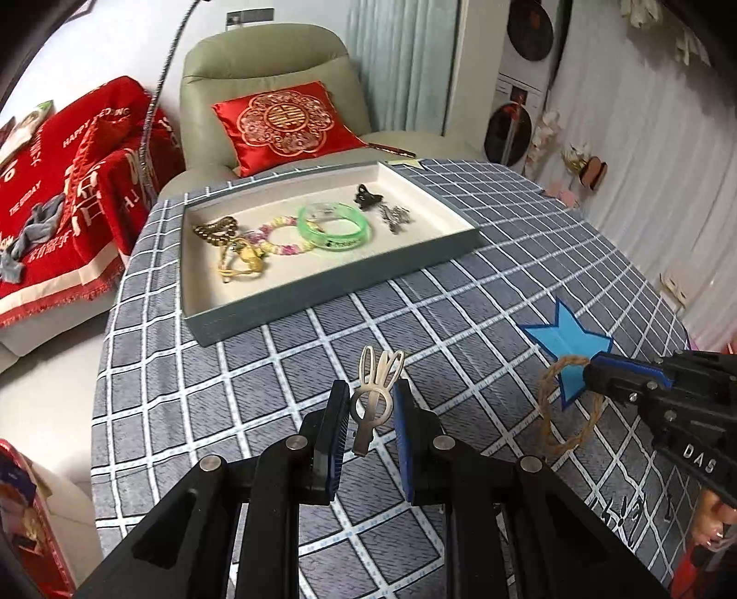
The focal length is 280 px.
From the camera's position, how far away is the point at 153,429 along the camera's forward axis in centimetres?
14.7

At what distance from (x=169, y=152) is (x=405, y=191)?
1.23m

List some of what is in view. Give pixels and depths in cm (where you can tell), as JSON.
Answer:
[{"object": "red cushion", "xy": [286, 122], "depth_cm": 71.2}, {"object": "grey tray", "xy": [322, 290], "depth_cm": 22.4}, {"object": "pink bead bracelet", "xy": [281, 240]}, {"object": "silver clip", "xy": [394, 216], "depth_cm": 32.9}, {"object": "worktop", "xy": [276, 368], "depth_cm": 19.2}, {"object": "whole band", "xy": [569, 406]}]

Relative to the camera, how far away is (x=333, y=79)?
0.86m

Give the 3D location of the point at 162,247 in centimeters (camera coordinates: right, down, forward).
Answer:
(-26.8, -8.7, 28.4)

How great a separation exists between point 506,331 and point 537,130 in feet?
7.05

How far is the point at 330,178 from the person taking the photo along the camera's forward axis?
1.219 feet

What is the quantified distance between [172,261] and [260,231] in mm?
113

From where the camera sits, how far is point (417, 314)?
23.5cm

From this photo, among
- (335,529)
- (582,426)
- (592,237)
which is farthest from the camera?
(592,237)

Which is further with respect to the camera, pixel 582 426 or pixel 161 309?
pixel 161 309

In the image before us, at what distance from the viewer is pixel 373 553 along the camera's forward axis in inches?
4.58

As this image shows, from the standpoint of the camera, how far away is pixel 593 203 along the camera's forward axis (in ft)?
5.01

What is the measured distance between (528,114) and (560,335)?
6.542 feet

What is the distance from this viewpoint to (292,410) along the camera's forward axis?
17.2 centimetres

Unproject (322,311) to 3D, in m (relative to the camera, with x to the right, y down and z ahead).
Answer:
(-0.040, -0.003, 0.230)

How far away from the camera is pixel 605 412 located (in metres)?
0.18

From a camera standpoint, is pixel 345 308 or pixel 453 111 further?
pixel 453 111
